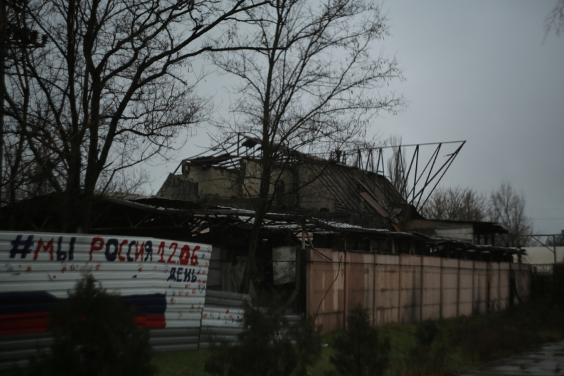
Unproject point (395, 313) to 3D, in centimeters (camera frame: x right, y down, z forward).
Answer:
(426, 475, 1938)

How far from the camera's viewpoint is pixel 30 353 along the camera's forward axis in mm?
7617

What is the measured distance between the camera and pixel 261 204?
13.3 meters

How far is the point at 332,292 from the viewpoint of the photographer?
15422 mm

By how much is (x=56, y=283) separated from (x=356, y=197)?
82.7 ft

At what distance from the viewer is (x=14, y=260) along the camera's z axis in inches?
300

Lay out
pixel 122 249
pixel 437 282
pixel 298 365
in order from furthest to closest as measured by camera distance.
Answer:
pixel 437 282 > pixel 122 249 > pixel 298 365

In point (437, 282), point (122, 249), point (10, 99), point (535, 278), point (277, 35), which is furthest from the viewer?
point (535, 278)

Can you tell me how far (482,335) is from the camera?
13.7 meters

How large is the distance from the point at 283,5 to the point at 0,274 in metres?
9.41

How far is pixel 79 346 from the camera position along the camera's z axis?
4.73 meters

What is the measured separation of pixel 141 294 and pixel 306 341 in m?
3.94

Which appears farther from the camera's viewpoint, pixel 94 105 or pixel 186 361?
pixel 94 105

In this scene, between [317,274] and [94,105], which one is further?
[317,274]

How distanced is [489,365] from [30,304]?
9.94m

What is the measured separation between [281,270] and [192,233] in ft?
18.7

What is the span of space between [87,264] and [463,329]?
37.6ft

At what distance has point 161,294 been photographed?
32.3 feet

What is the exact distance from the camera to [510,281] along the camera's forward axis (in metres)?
33.2

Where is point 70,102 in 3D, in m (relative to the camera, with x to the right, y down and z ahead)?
(-4.89, -1.98, 11.90)

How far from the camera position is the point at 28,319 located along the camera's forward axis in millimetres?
7734

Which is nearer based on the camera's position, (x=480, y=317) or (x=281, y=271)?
(x=281, y=271)

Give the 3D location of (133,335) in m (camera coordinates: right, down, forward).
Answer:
(-1.42, 1.41, 4.91)
